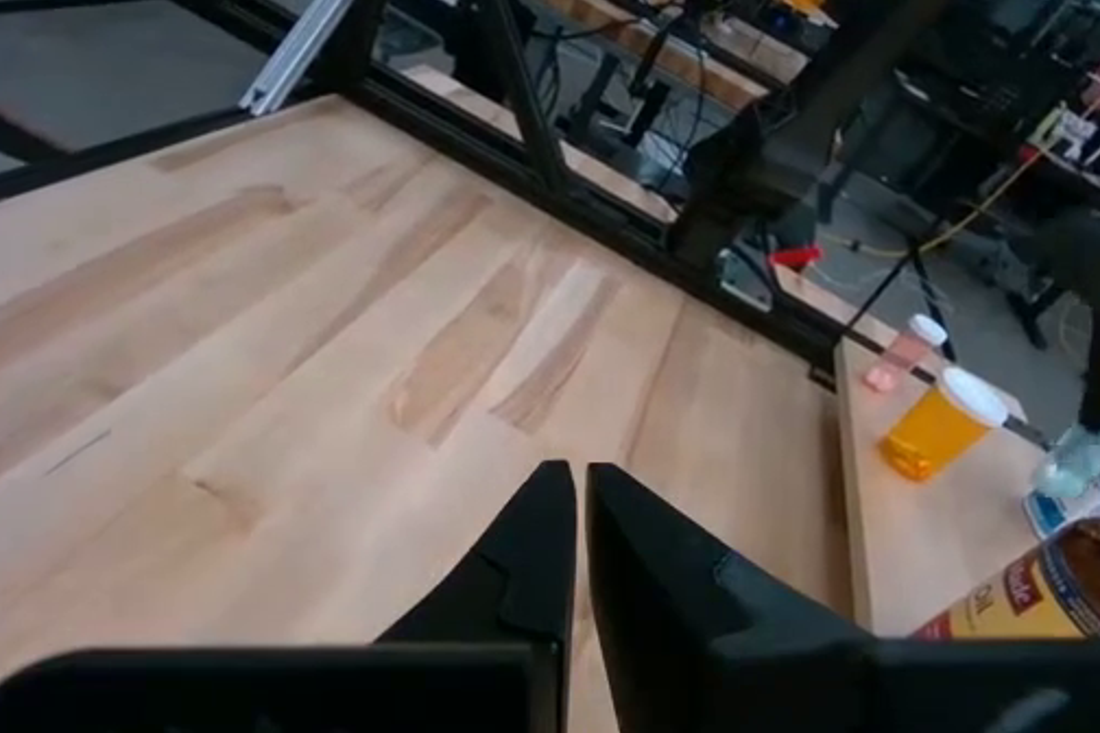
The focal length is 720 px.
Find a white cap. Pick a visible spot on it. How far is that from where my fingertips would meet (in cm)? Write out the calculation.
Where the fingertips would meet: at (597, 503), depth ≈ 10.9 cm
White cap: at (970, 393), depth ≈ 43.7 cm
Ahead = object depth − fingertip depth = 43.7 − 10.9 = 32.8 cm
Right of the fingertips ≈ 26.2 cm
Down from the fingertips ≈ -1.1 cm
Straight-line distance = √(ahead² + right² + down²) = √(32.8² + 26.2² + (-1.1)²) = 42.0 cm
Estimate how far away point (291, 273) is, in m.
0.441
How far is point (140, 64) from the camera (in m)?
2.228
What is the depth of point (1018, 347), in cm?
348.7
